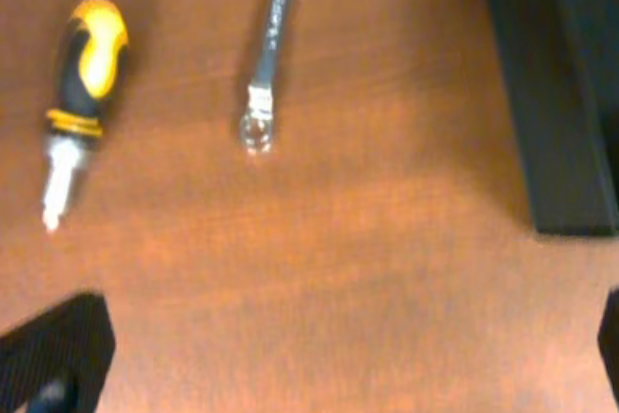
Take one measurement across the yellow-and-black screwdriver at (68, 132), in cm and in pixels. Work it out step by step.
Real size ≈ 12.0 cm
Opposite edges: (44, 221), (106, 1)
Size in the image = √((106 − 44)² + (221 − 1)²) = 229 px
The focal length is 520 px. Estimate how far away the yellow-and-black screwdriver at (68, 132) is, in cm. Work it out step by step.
Depth = focal length × real size / size in the image = 520 × 12.0 / 229 = 27.2 cm
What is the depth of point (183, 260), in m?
0.275
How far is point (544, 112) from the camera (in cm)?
25.7
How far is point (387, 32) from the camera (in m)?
0.303
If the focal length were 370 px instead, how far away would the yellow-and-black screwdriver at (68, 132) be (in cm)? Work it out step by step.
Depth = focal length × real size / size in the image = 370 × 12.0 / 229 = 19.4 cm
